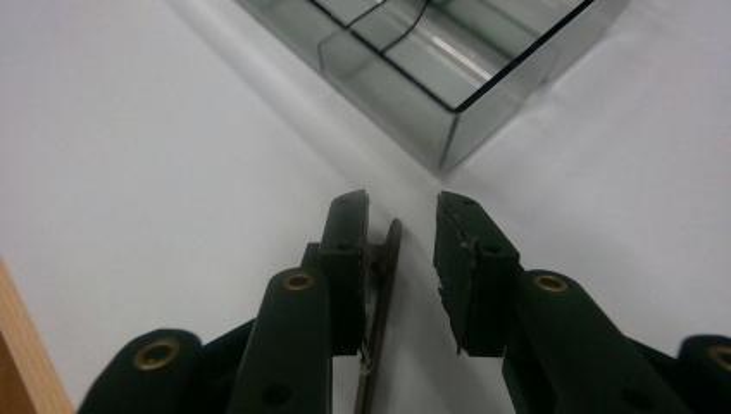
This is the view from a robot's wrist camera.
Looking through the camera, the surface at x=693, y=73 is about 159 mm away.
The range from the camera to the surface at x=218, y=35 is 175 mm.
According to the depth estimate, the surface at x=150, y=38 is 175 mm from the camera.
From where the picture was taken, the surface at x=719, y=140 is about 146 mm away.
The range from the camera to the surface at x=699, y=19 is 171 mm.
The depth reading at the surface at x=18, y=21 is 182 mm.
